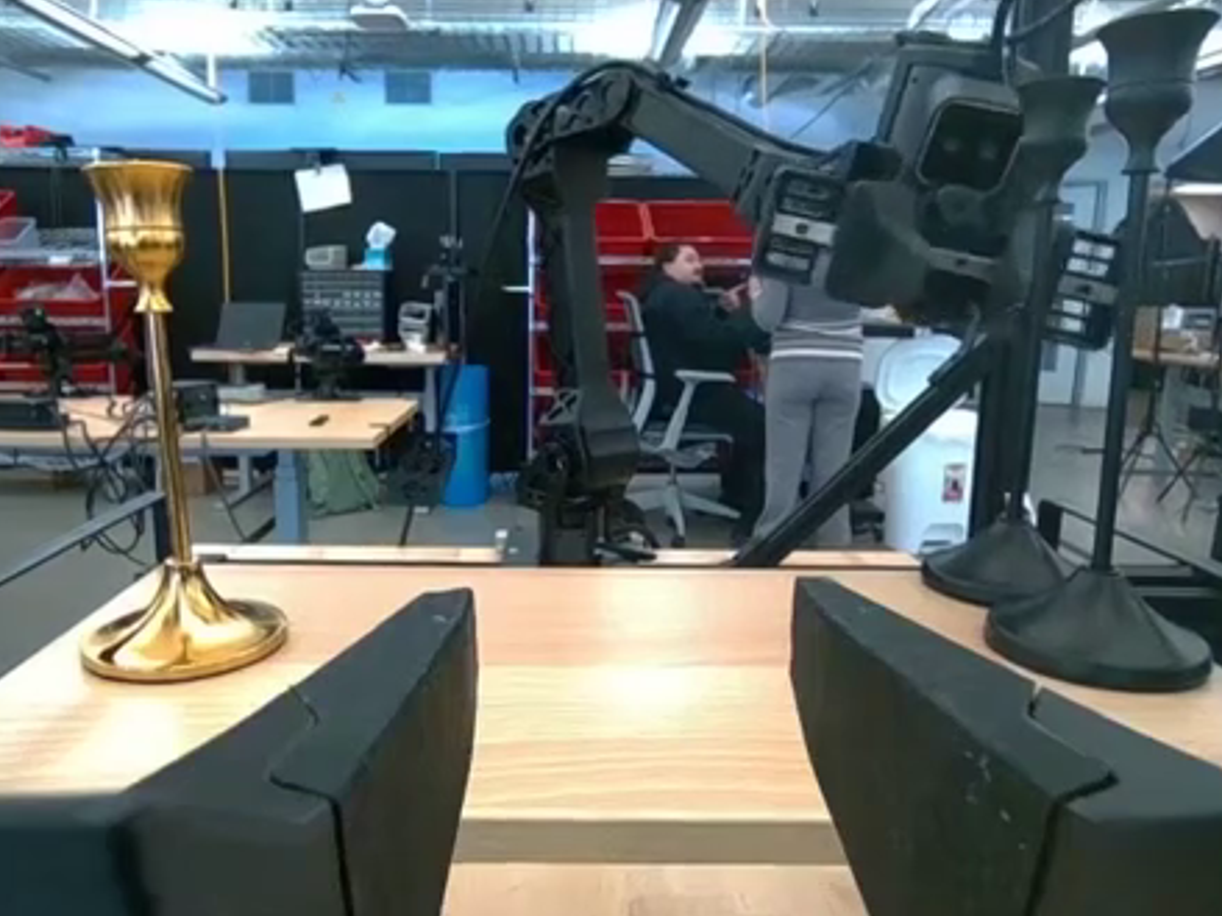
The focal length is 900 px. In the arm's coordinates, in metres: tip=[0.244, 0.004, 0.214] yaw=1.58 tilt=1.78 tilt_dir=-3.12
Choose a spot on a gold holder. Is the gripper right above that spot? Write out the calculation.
Gold holder: pixel (196, 636)
Spot straight below the gripper: below the picture
Gap right in the picture ≈ -0.129 m
Gap up in the picture ≈ 0.179 m
Picture right, in the arm's axes = (cos(yaw), sin(yaw)) = (cos(1.58), sin(1.58)) = (-0.009, 1.000)
Picture up, in the arm's axes = (-sin(yaw), cos(yaw)) = (-1.000, -0.009)
Move = gap right × picture right + gap up × picture up = -0.129 × (-0.009, 1.000) + 0.179 × (-1.000, -0.009) = (-0.178, -0.131) m
New position = tip + move = (0.244, 0.004) + (-0.178, -0.131) = (0.066, -0.127) m
Length of the move = √((-0.178)² + (-0.131)²) = 0.221 m
Lined up (within 0.02 m)? 0.221 ≥ 0.02, so no
